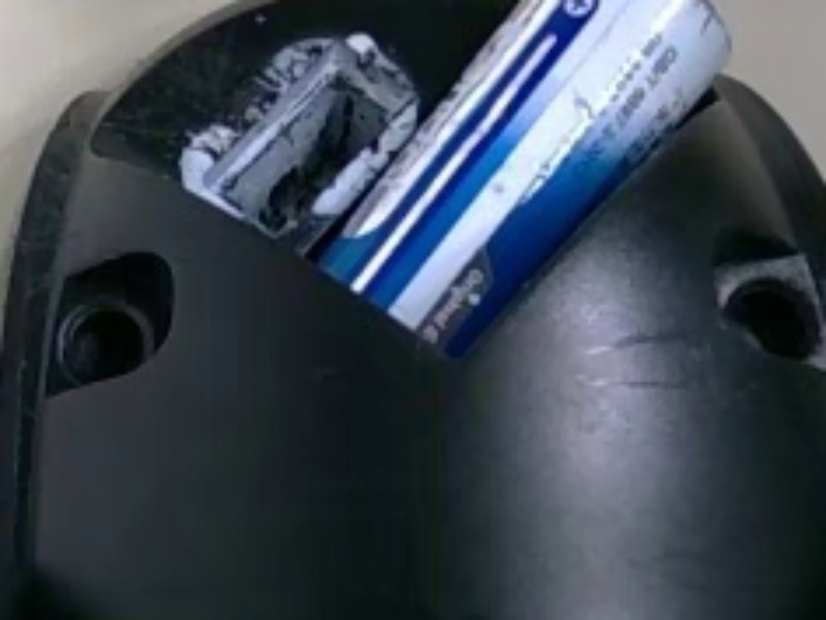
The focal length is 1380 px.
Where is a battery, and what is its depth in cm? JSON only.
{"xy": [610, 54], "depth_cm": 9.3}
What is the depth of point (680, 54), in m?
0.093
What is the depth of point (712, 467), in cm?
8.8
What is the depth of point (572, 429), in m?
0.090
